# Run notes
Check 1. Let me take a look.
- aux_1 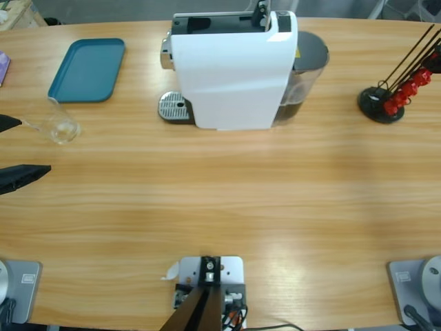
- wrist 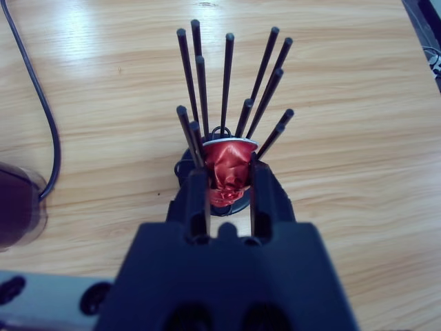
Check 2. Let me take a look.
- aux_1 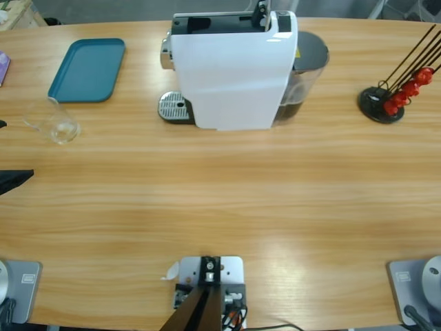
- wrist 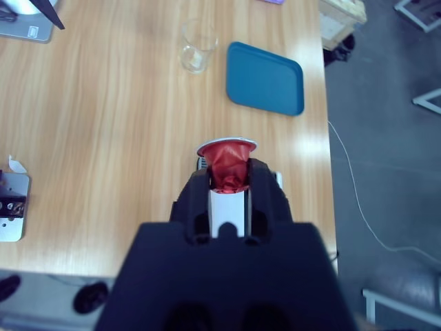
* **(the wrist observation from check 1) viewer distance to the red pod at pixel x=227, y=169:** 4.6 inches
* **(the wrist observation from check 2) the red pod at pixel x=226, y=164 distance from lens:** 4.6 inches
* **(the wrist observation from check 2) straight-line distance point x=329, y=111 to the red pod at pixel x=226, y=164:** 74.8 inches
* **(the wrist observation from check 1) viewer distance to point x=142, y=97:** 11.3 inches
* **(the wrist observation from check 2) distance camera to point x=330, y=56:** 59.3 inches
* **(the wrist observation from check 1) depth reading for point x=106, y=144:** 10.6 inches
